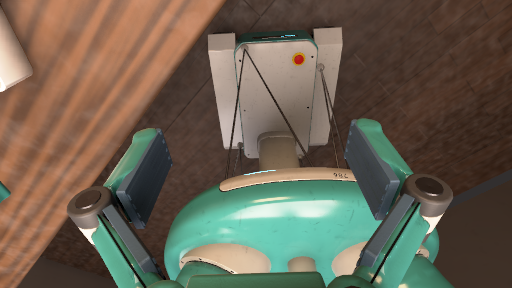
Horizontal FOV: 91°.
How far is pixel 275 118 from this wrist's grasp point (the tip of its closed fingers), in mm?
922

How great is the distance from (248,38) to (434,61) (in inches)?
33.64

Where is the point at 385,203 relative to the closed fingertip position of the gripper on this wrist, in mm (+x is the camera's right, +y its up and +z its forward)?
(51, -25, -37)

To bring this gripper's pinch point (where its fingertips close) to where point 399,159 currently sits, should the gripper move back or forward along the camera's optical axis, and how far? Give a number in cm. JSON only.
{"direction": "back", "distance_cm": 3.4}

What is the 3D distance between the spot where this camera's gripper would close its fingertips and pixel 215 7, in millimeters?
274

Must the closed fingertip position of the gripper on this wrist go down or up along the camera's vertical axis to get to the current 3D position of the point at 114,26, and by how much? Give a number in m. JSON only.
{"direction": "up", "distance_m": 0.161}

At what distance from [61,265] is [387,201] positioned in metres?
2.894

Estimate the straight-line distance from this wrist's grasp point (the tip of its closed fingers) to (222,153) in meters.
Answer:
1.323

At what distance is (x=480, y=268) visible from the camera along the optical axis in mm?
1469

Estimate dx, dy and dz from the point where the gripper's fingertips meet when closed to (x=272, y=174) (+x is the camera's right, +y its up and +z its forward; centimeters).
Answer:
(2.7, -5.1, 27.7)

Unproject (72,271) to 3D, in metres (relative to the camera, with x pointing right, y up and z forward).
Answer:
(-1.605, -1.115, 2.204)

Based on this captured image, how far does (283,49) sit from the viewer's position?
2.882ft

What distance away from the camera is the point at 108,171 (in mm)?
1526

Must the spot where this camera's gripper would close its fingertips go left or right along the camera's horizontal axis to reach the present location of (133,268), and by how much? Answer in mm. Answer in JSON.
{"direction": "left", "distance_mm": 36}

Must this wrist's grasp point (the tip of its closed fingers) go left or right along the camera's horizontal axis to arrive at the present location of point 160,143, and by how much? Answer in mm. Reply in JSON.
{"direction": "left", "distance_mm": 48}

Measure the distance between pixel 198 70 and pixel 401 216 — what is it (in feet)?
3.826

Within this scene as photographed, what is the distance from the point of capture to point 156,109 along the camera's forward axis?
1268mm

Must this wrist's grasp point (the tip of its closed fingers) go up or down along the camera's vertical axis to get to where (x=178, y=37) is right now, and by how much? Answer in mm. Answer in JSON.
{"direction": "up", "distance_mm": 150}

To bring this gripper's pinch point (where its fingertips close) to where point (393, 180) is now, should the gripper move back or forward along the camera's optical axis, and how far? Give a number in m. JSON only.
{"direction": "back", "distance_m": 0.043}

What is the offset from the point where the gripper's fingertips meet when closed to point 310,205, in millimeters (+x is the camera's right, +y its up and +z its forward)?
(81, -93, 239)
